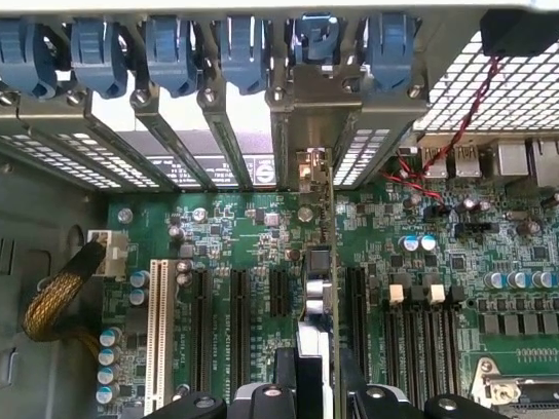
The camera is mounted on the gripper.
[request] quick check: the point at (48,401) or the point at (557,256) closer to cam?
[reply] The point at (48,401).
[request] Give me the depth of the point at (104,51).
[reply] 11 cm.
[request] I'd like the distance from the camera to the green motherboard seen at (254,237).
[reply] 22 cm.
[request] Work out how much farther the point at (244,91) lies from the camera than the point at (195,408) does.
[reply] 3 cm.
